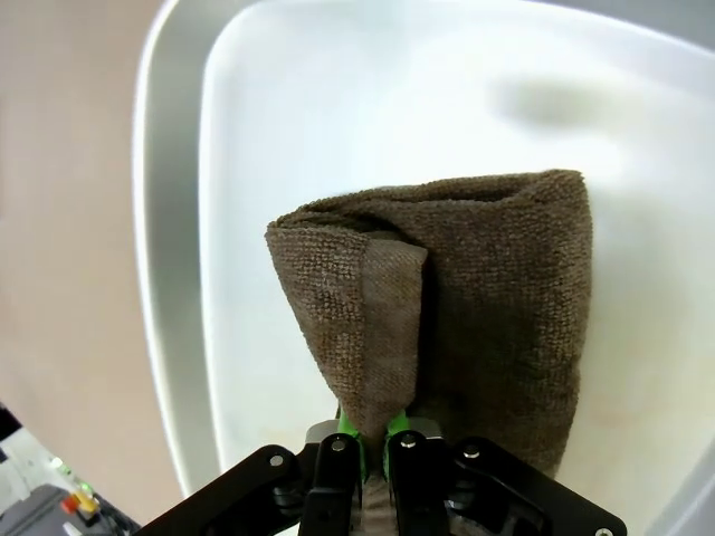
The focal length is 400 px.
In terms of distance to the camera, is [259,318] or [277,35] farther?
[259,318]

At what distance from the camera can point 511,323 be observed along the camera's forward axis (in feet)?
0.35

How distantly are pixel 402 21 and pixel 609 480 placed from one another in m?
0.20

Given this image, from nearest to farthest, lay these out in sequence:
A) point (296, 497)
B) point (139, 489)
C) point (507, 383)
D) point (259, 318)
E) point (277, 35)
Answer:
point (296, 497) → point (507, 383) → point (277, 35) → point (259, 318) → point (139, 489)

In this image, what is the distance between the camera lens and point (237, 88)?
0.15 metres

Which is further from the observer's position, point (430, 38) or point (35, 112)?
point (35, 112)

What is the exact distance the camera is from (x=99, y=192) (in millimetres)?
198

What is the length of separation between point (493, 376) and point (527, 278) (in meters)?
0.03

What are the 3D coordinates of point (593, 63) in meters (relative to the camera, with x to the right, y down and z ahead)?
(0.075, -0.068, 0.101)

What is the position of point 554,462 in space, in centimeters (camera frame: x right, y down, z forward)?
(6.9, 6.5, 12.1)

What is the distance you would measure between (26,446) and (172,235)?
28.70 inches

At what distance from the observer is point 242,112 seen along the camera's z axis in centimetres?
14.8

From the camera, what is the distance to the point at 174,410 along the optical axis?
0.19 meters

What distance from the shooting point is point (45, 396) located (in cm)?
33.4

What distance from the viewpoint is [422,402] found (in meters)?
0.12

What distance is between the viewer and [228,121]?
15.2cm

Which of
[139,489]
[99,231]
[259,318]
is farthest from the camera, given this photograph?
[139,489]

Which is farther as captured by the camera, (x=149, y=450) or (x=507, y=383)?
(x=149, y=450)

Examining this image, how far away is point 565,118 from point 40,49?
1.054 ft

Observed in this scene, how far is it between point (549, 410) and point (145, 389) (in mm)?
235

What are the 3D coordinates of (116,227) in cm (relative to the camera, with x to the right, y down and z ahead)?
(-13.4, -2.7, 20.0)

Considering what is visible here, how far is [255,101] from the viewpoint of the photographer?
145 millimetres

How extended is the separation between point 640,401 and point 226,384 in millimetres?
190
